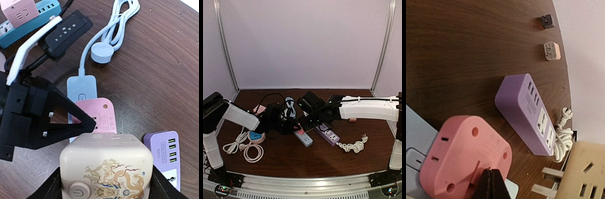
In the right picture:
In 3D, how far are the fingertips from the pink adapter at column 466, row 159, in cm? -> 2.3
